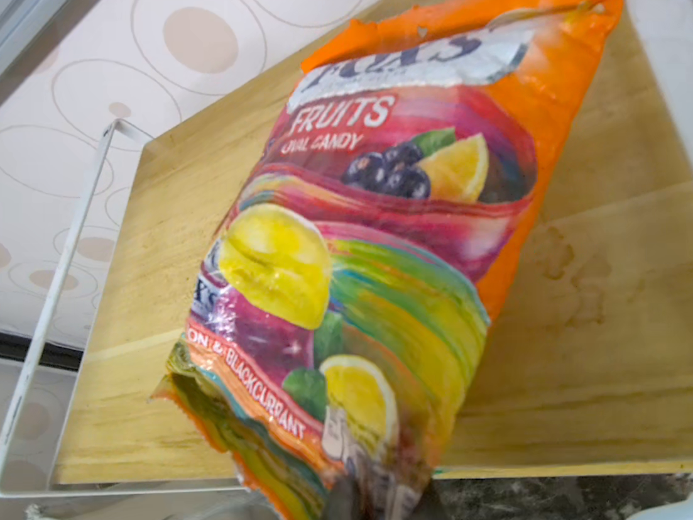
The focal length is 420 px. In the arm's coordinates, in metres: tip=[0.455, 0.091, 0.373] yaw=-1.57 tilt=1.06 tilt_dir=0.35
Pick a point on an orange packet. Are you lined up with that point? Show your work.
Orange packet: pixel (387, 246)
Going straight down, the gripper lands at: (595, 496)
Offset right in the image ≈ 0.015 m, after correcting for the viewing angle (in raw pixels, the point is left of the landing spot)
Offset up in the image ≈ 0.046 m
Image right, in the arm's axes = (cos(yaw), sin(yaw)) = (cos(-1.57), sin(-1.57)) = (0.001, -1.000)
Image up, in the arm's axes = (-sin(yaw), cos(yaw)) = (1.000, 0.001)
Move = offset right × image right + offset up × image up = 0.015 × (0.001, -1.000) + 0.046 × (1.000, 0.001) = (0.046, -0.015) m
Goal = tip + move = (0.455, 0.091) + (0.046, -0.015) = (0.501, 0.076) m
Distance to move = √(0.046² + (-0.015)²) = 0.048 m
Lined up (within 0.02 m)? 0.048 ≥ 0.02, so no
